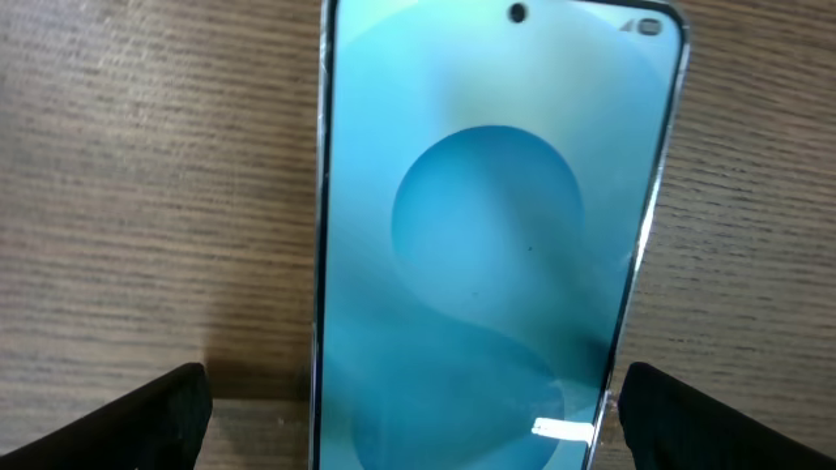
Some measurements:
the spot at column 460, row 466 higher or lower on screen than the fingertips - lower
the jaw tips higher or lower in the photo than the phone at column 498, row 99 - lower
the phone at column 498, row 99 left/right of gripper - right
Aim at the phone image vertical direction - up
